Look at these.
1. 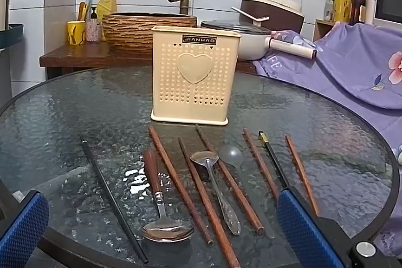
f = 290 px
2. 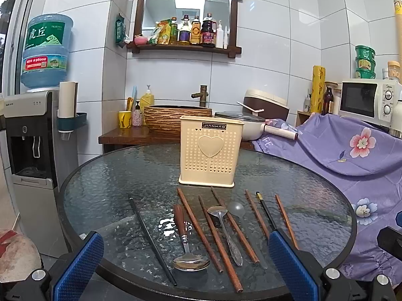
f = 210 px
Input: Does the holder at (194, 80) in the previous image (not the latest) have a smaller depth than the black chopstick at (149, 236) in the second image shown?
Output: No
